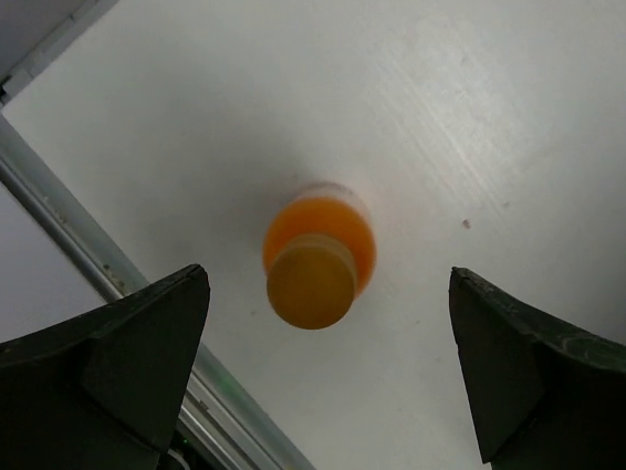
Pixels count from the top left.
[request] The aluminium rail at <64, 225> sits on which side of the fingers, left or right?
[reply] The aluminium rail at <64, 225>? left.
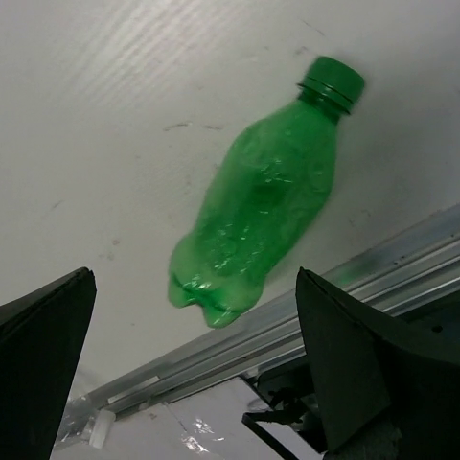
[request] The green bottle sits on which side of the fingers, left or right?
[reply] The green bottle? right.
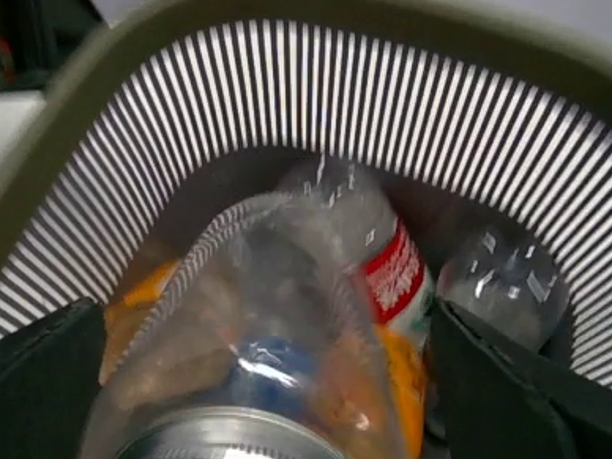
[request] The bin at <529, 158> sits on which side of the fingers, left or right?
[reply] The bin at <529, 158>? right.
